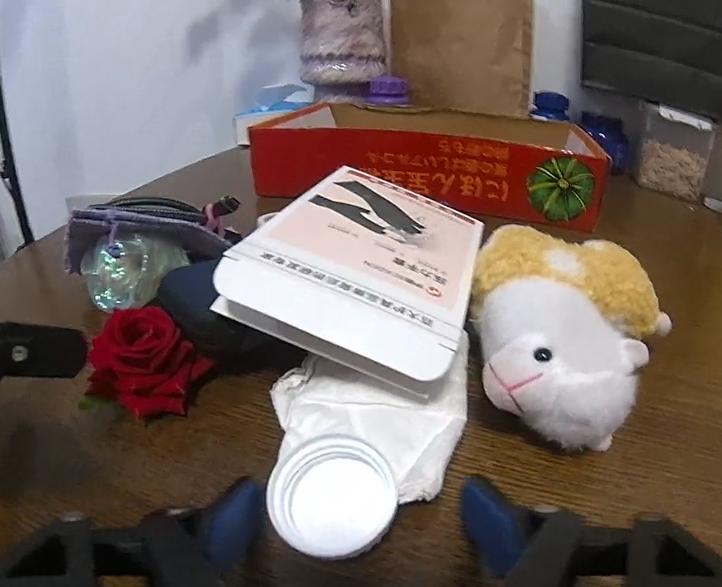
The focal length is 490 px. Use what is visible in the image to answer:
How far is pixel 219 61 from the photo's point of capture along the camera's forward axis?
857mm

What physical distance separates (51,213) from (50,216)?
0.014 meters

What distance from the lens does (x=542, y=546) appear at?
72 millimetres

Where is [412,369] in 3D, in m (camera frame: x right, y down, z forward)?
(0.018, 0.026, 0.167)

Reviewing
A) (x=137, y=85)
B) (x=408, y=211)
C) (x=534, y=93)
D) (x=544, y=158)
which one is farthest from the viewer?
(x=137, y=85)

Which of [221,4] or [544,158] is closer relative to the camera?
[544,158]

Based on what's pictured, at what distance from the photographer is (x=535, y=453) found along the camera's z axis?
0.175 meters

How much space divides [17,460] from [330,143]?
0.349m

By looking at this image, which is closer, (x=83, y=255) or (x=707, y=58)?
(x=83, y=255)

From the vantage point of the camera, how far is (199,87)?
902 mm

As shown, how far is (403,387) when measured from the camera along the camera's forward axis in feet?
0.588

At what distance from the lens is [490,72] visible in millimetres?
624

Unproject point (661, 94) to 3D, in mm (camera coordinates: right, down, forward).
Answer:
(379, -274, 502)

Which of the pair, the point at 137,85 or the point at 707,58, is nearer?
the point at 707,58

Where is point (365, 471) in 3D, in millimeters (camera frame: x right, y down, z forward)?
(1, 51, 133)

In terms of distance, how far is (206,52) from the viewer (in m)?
0.858

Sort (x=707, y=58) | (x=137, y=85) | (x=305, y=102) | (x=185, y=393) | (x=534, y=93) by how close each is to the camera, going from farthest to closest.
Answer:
(x=137, y=85), (x=305, y=102), (x=534, y=93), (x=707, y=58), (x=185, y=393)

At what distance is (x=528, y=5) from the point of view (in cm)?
58.8

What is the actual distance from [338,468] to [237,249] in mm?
95

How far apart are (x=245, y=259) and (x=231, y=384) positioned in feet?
0.215

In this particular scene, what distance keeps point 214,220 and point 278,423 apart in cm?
16.1

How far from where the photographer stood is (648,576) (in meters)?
0.057

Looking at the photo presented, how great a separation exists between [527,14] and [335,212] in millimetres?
572
